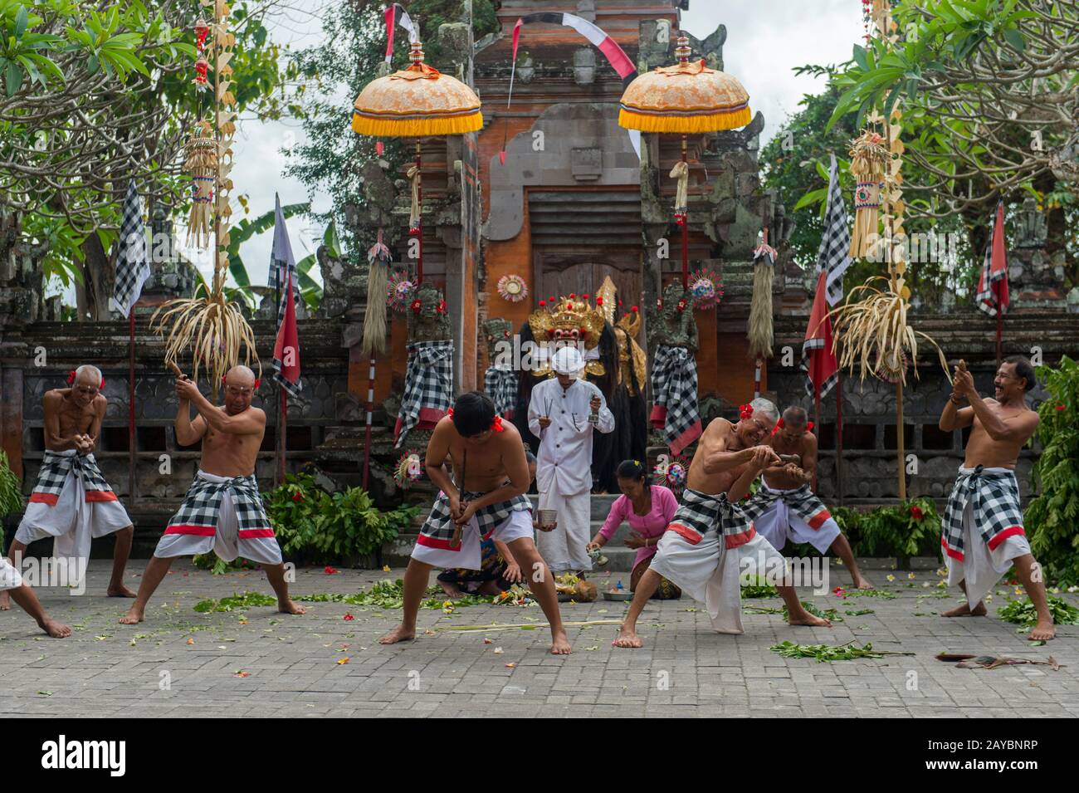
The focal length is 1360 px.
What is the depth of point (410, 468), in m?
13.672
